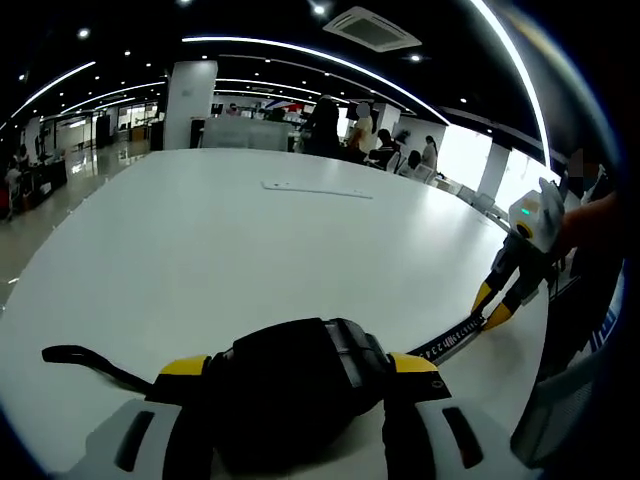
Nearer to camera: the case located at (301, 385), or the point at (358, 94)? the case located at (301, 385)
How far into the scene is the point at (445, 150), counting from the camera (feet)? 15.3 feet
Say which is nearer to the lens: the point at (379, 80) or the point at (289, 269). the point at (289, 269)
